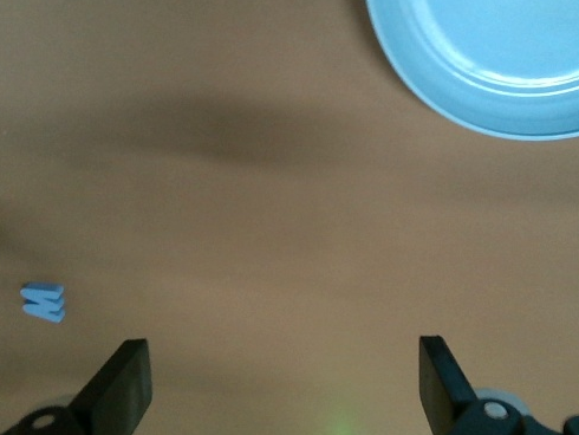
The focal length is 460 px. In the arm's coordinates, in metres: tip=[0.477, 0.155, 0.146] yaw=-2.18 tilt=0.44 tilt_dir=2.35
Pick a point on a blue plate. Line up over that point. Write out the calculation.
Blue plate: pixel (550, 11)
Where the gripper would land: (315, 149)
Offset right in the picture ≈ 0.122 m
Offset up in the picture ≈ 0.087 m
Picture right, in the arm's axes = (cos(yaw), sin(yaw)) = (cos(-2.18), sin(-2.18)) = (-0.572, -0.820)
Picture up, in the arm's axes = (-sin(yaw), cos(yaw)) = (0.820, -0.572)
Move = offset right × picture right + offset up × picture up = 0.122 × (-0.572, -0.820) + 0.087 × (0.820, -0.572) = (0.002, -0.150) m
Goal = tip + move = (0.477, 0.155) + (0.002, -0.150) = (0.479, 0.005) m
Distance to move = √(0.002² + (-0.150)²) = 0.150 m
Lined up before the move (within 0.02 m)? 0.150 ≥ 0.02, so no
